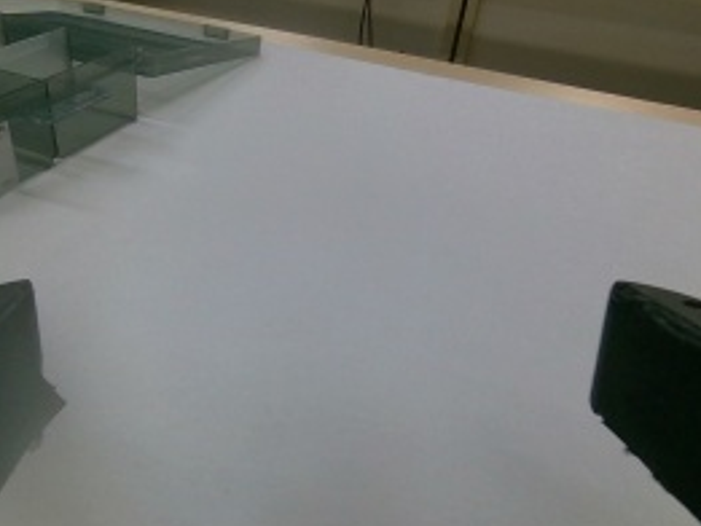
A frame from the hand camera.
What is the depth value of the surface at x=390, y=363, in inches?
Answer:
7.3 inches
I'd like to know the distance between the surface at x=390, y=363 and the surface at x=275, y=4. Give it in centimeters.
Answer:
153.3 centimeters
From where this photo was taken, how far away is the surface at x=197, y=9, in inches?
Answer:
62.0 inches
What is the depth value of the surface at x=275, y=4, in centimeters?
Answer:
152.4 centimeters
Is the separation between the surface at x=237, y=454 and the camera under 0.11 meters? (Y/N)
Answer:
N
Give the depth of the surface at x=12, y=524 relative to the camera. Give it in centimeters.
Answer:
12.6 centimeters
